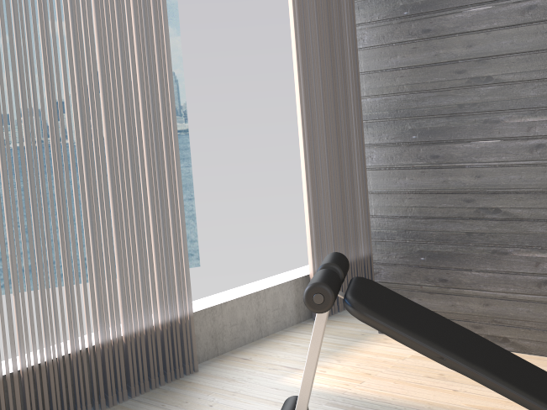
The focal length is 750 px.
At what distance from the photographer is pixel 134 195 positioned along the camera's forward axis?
3.38m

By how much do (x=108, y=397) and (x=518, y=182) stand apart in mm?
2049

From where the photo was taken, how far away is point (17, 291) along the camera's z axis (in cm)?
296

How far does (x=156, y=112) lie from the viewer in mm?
3475

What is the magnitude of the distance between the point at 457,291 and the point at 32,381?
197 cm

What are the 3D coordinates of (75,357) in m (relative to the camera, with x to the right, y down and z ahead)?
(-0.81, 0.62, 3.15)

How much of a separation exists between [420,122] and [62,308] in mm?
1874

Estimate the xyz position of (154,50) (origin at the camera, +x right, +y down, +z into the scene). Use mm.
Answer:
(-548, -710, 3430)

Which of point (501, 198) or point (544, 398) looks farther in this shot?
point (501, 198)

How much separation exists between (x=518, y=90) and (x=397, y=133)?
0.68 meters

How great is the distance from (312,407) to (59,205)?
132 centimetres

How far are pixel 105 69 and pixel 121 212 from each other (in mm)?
633

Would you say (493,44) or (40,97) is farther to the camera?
(493,44)

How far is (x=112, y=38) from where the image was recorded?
3320 millimetres

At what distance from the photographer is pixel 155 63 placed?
135 inches

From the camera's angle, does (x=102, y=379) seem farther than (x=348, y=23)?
No

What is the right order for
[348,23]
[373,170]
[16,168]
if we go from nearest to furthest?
[16,168]
[373,170]
[348,23]

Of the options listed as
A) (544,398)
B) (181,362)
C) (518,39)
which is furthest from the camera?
(181,362)

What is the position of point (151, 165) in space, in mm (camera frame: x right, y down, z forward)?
(-554, -180, 3428)

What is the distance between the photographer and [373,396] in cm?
313

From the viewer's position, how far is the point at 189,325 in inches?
144

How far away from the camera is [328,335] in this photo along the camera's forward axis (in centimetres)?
405

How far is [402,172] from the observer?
12.4 ft
